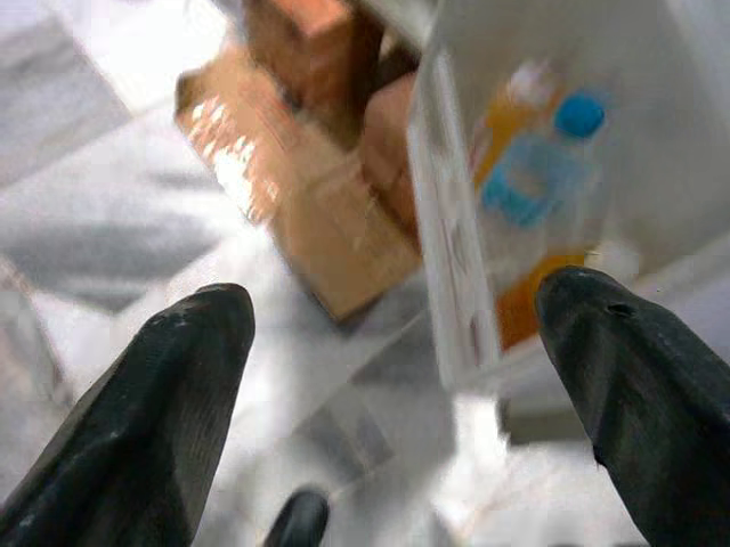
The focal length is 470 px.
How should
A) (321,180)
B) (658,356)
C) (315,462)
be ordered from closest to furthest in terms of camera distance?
(658,356) < (315,462) < (321,180)

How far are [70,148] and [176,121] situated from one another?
18.8 centimetres

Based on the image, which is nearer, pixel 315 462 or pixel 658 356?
pixel 658 356

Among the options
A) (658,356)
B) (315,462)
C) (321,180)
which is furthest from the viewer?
(321,180)

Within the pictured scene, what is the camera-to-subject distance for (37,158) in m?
0.808

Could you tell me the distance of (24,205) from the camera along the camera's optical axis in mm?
773

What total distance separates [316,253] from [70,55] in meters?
0.634

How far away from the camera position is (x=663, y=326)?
69mm

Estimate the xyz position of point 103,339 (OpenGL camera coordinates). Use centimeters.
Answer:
(-40.0, -10.3, -70.0)

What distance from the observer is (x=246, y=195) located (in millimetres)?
805

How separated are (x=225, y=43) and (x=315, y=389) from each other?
0.699 meters

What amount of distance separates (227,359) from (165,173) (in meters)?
0.816

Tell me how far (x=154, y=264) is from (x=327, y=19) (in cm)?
48.0

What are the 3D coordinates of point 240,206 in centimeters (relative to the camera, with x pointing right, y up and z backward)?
(-21.8, 11.1, -79.7)

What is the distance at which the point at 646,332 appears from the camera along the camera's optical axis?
69 millimetres

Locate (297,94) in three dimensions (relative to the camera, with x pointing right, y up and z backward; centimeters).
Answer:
(-13.3, 33.7, -87.9)

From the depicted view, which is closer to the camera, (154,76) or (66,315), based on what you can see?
(66,315)

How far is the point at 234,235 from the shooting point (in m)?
0.777

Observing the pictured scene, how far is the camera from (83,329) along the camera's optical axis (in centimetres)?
70.3

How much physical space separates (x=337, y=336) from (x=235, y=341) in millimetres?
639

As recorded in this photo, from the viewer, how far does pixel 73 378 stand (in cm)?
67.6

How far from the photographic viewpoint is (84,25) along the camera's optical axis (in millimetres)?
905

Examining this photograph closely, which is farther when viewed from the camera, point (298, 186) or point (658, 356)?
point (298, 186)
